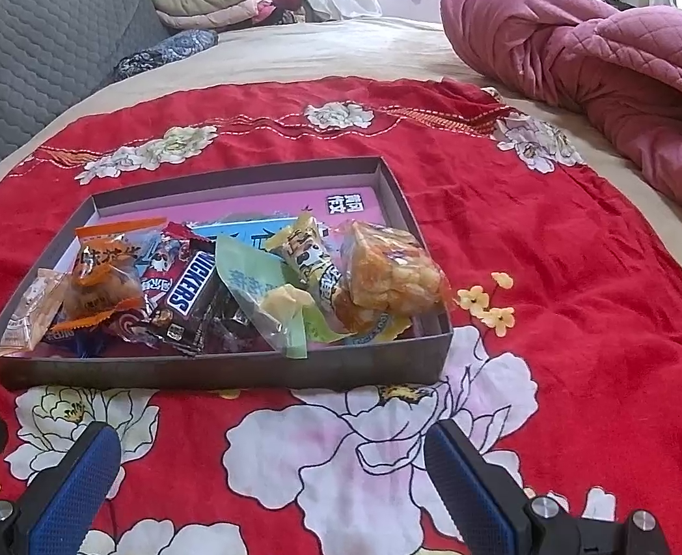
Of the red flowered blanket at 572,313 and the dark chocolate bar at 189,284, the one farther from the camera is the red flowered blanket.
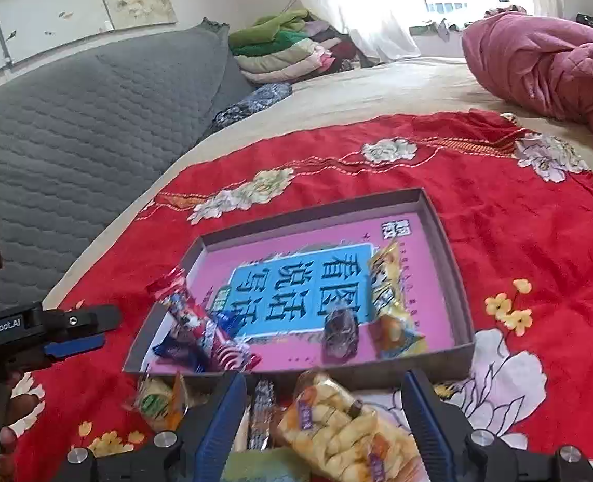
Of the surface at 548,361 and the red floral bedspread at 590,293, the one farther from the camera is the red floral bedspread at 590,293.
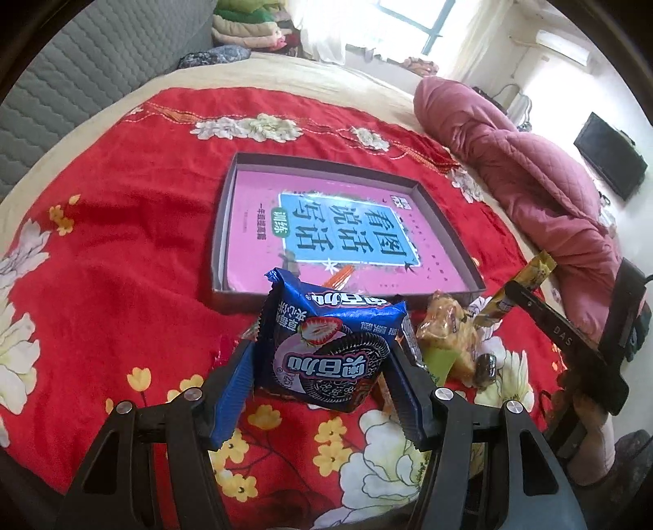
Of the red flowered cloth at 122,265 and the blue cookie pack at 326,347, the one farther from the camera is the red flowered cloth.
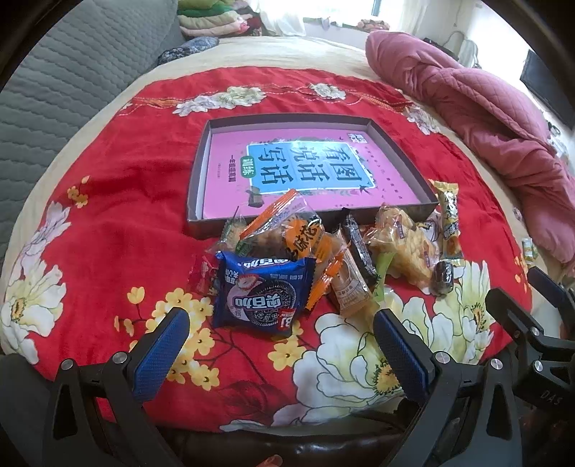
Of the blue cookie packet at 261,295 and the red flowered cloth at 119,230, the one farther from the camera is the red flowered cloth.
